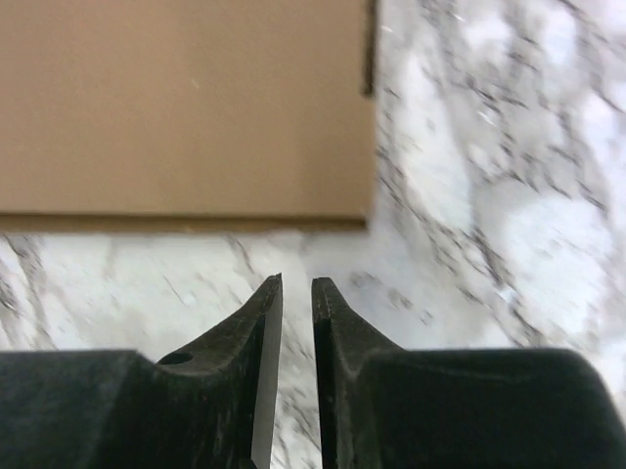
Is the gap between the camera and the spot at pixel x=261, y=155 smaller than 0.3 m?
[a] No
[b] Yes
[b] Yes
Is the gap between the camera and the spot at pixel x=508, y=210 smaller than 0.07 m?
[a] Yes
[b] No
[b] No
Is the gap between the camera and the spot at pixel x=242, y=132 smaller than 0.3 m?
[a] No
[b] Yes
[b] Yes
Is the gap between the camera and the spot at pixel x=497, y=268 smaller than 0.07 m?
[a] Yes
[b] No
[b] No
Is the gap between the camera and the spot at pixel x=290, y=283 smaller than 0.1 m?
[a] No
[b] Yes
[a] No
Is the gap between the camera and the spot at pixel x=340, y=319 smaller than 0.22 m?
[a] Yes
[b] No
[a] Yes
